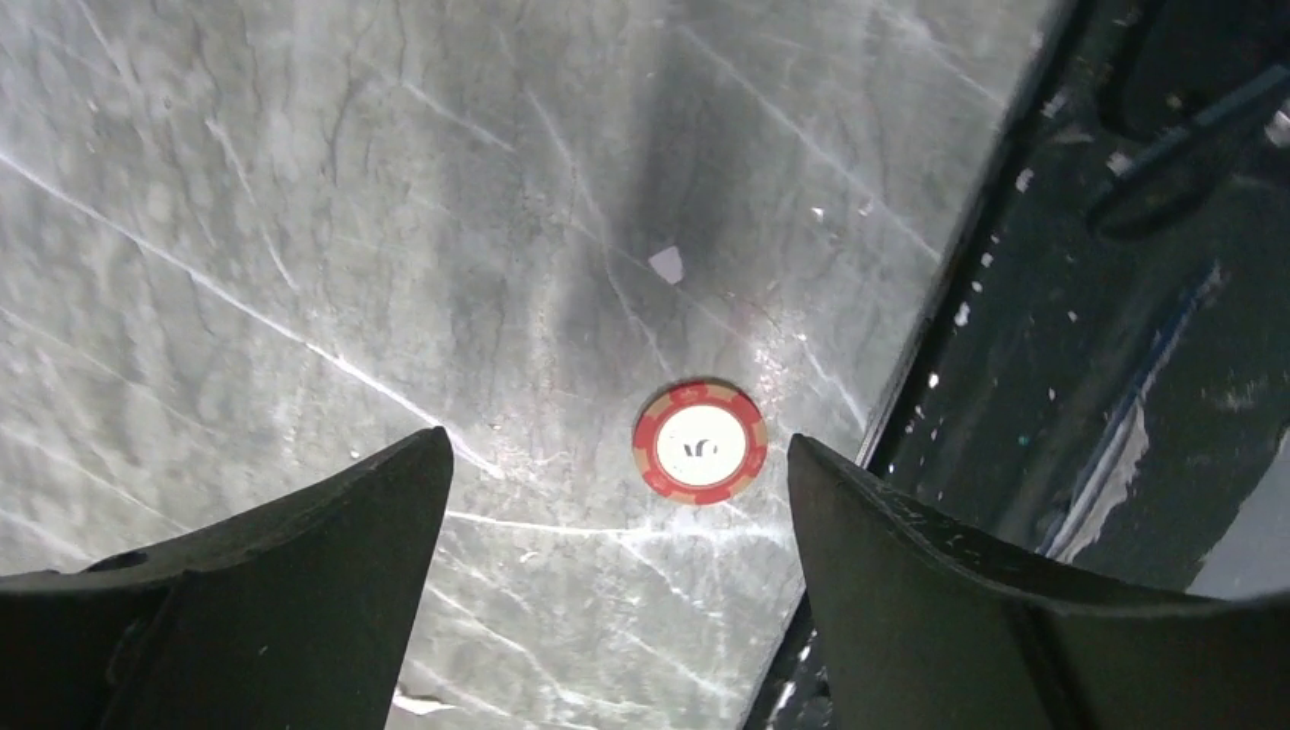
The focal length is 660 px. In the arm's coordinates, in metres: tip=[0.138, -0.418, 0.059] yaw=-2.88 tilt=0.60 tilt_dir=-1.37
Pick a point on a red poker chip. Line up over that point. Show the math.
Red poker chip: at (700, 426)
Spot straight below the gripper: (617, 387)
Offset right in the picture ≈ 0.024 m
Offset up in the picture ≈ -0.012 m
Picture right, in the arm's axes = (cos(yaw), sin(yaw)) = (cos(-2.88), sin(-2.88)) = (-0.966, -0.259)
Picture up, in the arm's axes = (-sin(yaw), cos(yaw)) = (0.259, -0.966)
Move = offset right * picture right + offset up * picture up = 0.024 * (-0.966, -0.259) + (-0.012) * (0.259, -0.966) = (-0.026, 0.005) m
Target = tip + move = (0.138, -0.418) + (-0.026, 0.005) = (0.112, -0.413) m
Length of the move = sqrt((-0.026)^2 + 0.005^2) = 0.026 m
Already lined up (within 0.02 m)? 0.026 >= 0.02, so no
